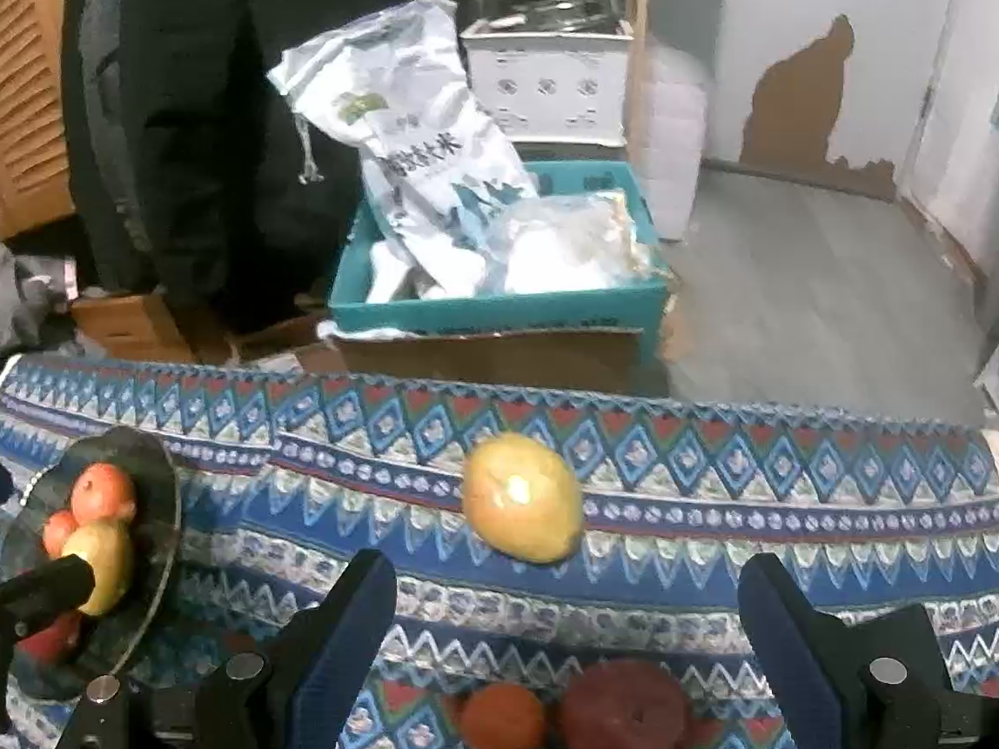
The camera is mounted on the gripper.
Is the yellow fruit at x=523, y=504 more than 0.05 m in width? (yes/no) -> Yes
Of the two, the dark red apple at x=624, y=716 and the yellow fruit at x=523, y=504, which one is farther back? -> yellow fruit
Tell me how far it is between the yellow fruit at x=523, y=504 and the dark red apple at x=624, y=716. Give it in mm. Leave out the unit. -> 128
